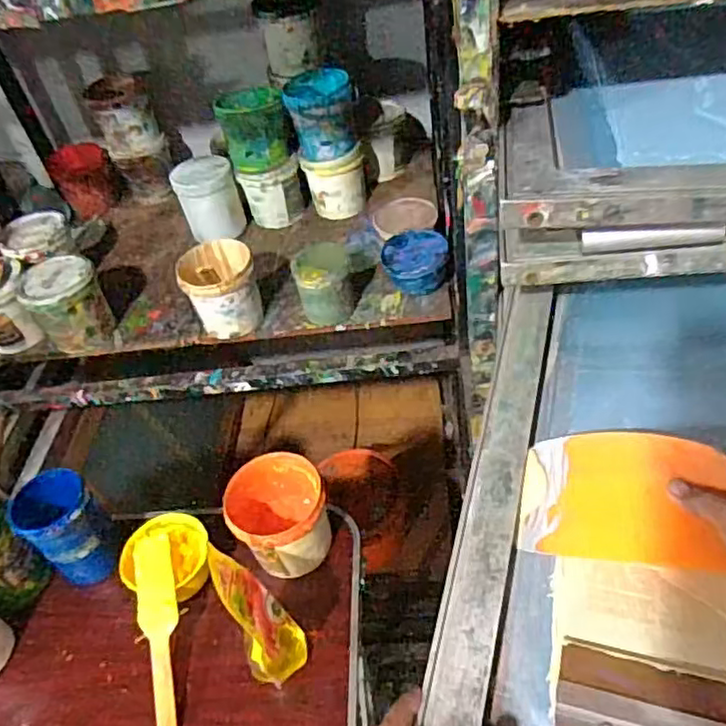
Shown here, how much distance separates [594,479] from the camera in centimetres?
49.5

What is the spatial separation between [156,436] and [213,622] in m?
0.730

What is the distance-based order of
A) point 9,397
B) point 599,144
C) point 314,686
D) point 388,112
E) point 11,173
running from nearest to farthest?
point 599,144 < point 314,686 < point 9,397 < point 388,112 < point 11,173

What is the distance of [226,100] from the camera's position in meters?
1.129

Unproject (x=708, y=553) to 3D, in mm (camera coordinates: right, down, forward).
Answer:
(238, 131, 446)

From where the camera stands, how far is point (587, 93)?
60.9 centimetres

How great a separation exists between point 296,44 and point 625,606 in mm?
1047

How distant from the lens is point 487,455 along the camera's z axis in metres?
0.515

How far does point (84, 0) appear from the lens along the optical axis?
638 mm

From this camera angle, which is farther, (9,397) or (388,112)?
(388,112)

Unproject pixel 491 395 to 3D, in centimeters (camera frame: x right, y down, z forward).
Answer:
(10.9, 2.8, 55.1)

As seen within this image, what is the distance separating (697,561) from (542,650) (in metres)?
0.125

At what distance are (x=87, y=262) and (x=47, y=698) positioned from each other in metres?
0.650

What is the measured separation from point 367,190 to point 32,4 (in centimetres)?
78.6

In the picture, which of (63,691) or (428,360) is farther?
(428,360)

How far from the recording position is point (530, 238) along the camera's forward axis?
0.545 metres

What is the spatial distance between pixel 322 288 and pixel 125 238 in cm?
57.4

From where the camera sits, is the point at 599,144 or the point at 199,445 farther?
the point at 199,445

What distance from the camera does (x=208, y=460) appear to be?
1.585 meters

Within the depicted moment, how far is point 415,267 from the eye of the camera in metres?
1.057

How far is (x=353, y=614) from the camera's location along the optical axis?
32.28 inches

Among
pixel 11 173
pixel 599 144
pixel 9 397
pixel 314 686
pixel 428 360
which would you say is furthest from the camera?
pixel 11 173

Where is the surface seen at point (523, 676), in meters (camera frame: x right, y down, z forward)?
(0.108, 0.212, 0.438)
